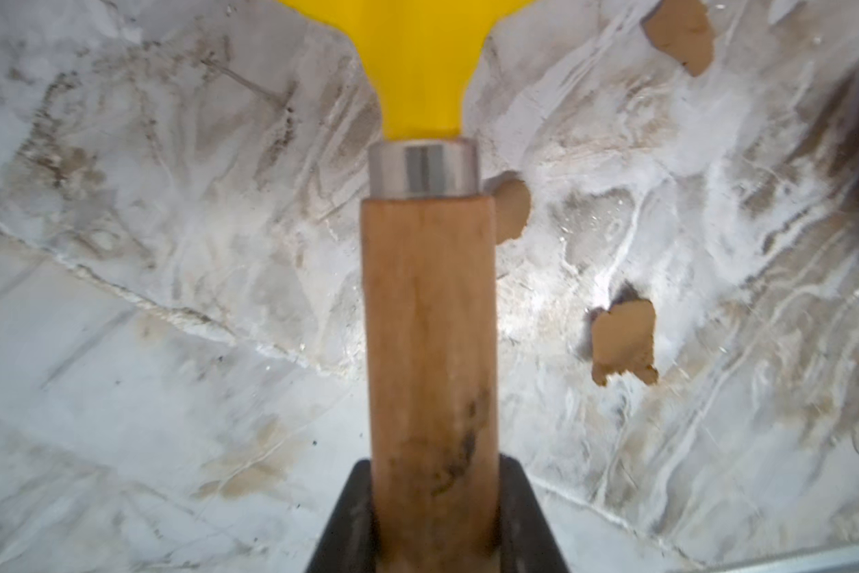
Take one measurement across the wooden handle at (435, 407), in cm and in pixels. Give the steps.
True size ≈ 1.9 cm
Opposite edges: (370, 409), (496, 406)
Apparent size = √((496 - 370)² + (409 - 406)²) = 126 px
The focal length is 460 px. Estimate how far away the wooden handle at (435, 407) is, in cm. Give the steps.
Distance = focal length × true size / apparent size = 460 × 1.9 / 126 = 6.9 cm
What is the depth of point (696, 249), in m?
0.192
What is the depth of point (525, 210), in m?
0.184
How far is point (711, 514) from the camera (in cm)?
22.5
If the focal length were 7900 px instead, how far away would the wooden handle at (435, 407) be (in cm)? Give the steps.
Distance = focal length × true size / apparent size = 7900 × 1.9 / 126 = 119.1 cm
